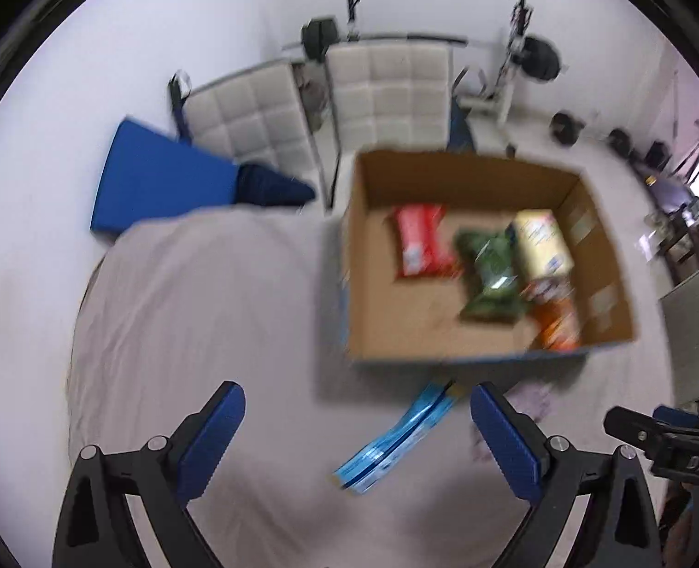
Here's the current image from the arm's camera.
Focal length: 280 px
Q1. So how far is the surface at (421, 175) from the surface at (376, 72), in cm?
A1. 61.0 centimeters.

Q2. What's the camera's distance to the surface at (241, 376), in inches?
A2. 13.0 inches.

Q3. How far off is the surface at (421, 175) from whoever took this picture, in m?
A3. 0.354 meters.

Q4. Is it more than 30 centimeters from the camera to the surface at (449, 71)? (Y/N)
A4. Y.

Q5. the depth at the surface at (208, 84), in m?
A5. 0.615 meters.

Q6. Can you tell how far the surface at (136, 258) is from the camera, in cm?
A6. 42.6 centimeters.

